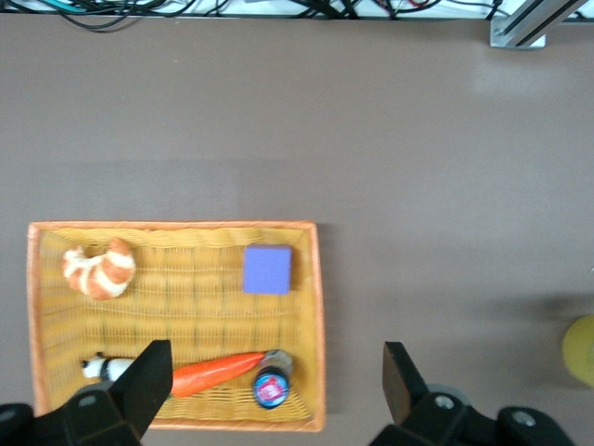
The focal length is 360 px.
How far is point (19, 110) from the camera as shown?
54.7 cm

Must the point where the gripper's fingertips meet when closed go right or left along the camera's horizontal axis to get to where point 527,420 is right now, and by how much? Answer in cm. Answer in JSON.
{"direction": "right", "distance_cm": 7.0}

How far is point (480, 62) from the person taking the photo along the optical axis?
1.770 ft

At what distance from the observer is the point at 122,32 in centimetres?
54.5

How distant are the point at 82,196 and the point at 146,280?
0.162 metres

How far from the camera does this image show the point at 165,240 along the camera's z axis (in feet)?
1.706

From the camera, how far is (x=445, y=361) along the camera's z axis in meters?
0.542

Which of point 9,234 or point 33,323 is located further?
point 9,234

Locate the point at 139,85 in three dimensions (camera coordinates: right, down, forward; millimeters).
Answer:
(-245, -216, 545)

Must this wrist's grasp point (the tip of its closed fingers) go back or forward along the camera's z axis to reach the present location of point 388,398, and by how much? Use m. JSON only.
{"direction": "back", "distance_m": 0.023}

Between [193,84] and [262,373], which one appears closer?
[262,373]

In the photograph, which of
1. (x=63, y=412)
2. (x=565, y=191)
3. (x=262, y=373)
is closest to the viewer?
(x=63, y=412)

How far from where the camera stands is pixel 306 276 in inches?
19.49

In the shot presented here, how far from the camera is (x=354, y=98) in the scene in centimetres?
54.1

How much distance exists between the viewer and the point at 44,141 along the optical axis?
547 mm

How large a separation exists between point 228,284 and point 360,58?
1.296 feet

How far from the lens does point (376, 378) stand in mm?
542

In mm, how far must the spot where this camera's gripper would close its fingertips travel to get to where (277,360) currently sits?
357

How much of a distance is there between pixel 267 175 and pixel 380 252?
0.673ft

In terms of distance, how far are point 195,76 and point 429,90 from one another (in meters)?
0.355

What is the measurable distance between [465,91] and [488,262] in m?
0.261

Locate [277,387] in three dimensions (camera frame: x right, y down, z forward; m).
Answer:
(-0.028, 0.204, 0.454)

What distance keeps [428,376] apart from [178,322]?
0.386 m

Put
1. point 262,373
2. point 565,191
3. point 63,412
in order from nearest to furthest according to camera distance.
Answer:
1. point 63,412
2. point 262,373
3. point 565,191

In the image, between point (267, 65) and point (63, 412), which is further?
point (267, 65)

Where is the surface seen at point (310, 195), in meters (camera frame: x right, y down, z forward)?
(0.016, -0.047, 0.542)

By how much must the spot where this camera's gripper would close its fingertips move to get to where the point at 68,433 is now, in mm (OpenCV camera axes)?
(-50, -9, -72)
